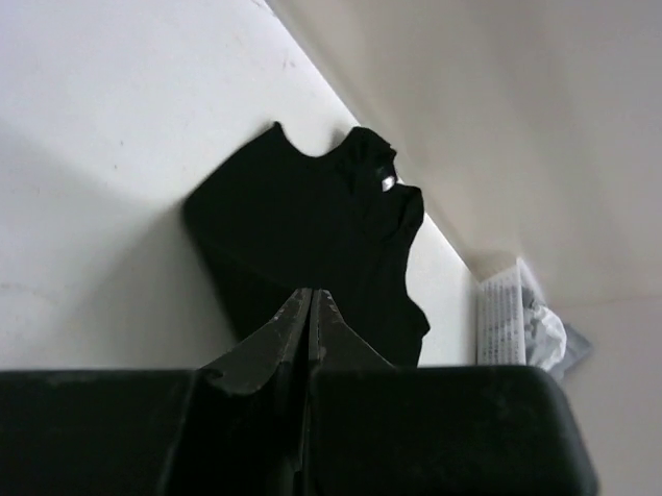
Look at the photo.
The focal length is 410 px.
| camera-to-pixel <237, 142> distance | 0.44 metres |
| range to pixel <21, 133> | 0.28 metres |
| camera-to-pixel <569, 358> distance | 0.89 metres |
